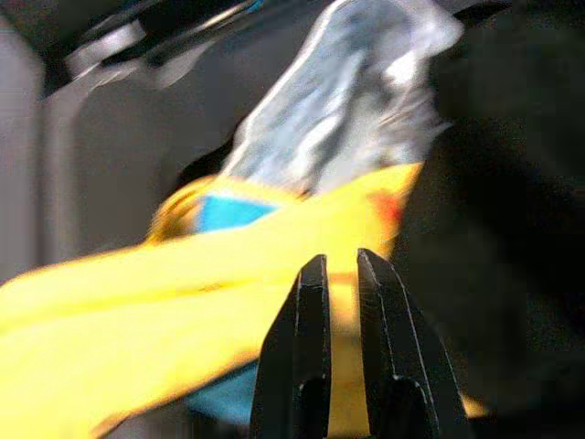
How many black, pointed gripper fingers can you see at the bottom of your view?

There are two black gripper fingers.

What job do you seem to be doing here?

Picking up clothes or fabric

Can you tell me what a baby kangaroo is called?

A baby kangaroo is called a joey.

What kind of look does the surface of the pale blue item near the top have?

Faded, with blotchy whitish patches

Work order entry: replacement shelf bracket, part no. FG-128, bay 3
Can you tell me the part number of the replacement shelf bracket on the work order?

FG-128

Next: the spot at [282, 358] or the spot at [133, 319], which is closer to the camera?

spot at [282, 358]

